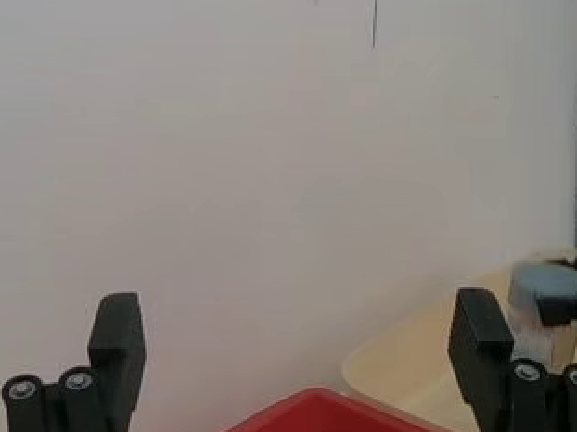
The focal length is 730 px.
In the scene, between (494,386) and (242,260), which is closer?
(494,386)

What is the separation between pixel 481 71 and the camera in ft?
2.63

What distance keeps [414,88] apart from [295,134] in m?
0.18

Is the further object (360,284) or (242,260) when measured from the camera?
(360,284)

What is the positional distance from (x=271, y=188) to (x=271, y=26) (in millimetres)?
122

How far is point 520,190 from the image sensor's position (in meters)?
0.91

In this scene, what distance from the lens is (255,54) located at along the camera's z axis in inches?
21.51

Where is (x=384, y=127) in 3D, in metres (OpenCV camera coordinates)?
(0.090, -0.082, 0.685)

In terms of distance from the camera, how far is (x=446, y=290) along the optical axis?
80.5cm

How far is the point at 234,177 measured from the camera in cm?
54.3

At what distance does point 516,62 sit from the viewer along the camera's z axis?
86.2cm

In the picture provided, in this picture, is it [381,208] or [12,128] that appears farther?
[381,208]

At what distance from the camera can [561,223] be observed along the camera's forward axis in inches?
39.91

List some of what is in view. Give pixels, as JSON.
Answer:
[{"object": "cream tray", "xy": [440, 366]}]

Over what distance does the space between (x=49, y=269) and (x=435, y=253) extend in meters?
0.46

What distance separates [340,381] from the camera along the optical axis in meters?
0.67

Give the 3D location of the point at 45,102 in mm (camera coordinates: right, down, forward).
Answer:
(-139, -65, 421)

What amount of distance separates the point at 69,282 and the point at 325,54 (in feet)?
0.95
